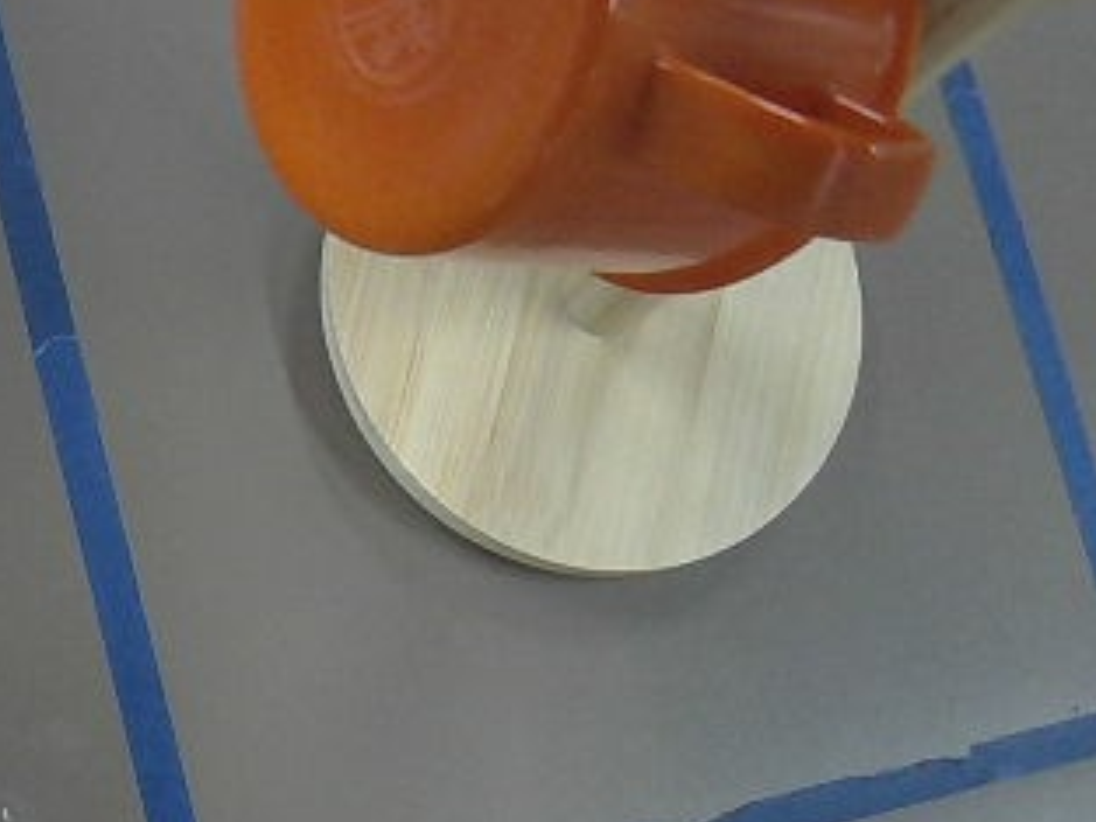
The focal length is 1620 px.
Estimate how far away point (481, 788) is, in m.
0.35
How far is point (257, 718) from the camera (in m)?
0.34
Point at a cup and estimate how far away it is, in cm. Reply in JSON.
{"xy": [583, 47], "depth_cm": 19.2}
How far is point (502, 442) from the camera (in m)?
0.35
